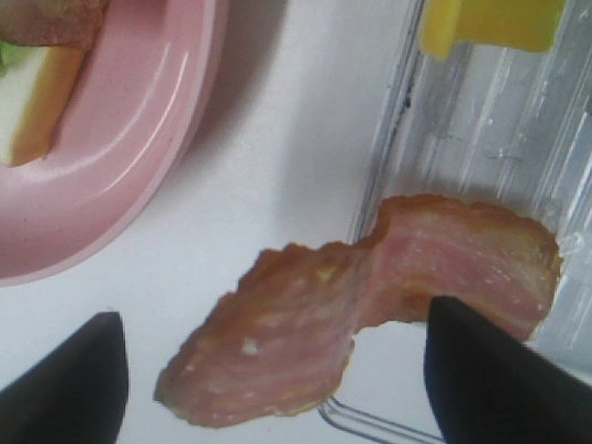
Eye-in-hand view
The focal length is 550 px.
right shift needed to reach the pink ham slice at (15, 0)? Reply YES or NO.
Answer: NO
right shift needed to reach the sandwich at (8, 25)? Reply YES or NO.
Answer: NO
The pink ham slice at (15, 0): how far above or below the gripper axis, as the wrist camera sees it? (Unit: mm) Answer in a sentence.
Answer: In the gripper's frame, the pink ham slice at (15, 0) sits relative to its pointing line, up or down, at 69mm up.
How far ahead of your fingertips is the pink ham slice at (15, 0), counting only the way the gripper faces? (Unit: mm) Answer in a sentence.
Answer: The fingertips would draw even with the pink ham slice at (15, 0) after a forward move of 58mm.
